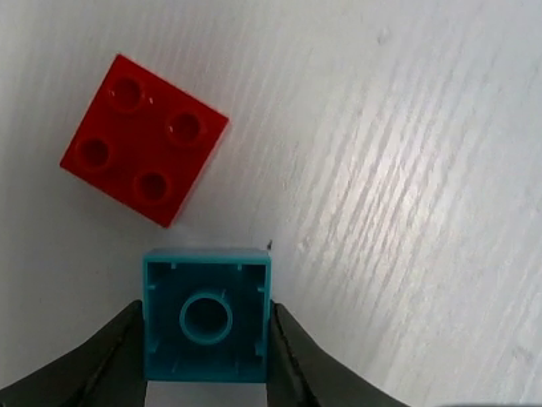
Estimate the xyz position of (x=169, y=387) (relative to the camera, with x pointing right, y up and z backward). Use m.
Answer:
(-0.030, -0.055, -0.148)

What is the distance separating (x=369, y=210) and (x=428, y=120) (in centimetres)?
2.9

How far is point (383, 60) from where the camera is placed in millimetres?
147

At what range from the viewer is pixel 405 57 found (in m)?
0.15

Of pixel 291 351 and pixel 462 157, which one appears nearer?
pixel 291 351

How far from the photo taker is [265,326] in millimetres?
126

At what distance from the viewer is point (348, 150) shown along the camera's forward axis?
0.484 ft

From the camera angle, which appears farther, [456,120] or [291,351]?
[456,120]

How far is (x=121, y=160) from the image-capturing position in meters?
0.12

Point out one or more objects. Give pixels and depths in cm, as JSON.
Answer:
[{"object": "blue brick", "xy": [206, 319], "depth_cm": 12.8}, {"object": "red brick", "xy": [144, 140], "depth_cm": 12.5}]

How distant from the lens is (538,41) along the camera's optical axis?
0.487 feet

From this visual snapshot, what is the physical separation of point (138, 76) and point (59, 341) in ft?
0.26

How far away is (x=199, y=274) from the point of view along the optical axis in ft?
0.42

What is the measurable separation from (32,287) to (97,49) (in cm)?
7.0

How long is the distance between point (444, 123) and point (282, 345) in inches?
3.10

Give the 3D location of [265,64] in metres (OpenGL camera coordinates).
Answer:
(-0.002, 0.037, -0.146)

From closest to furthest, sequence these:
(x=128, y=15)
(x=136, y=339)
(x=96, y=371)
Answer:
(x=96, y=371), (x=136, y=339), (x=128, y=15)

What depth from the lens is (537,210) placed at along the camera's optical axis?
0.15 meters
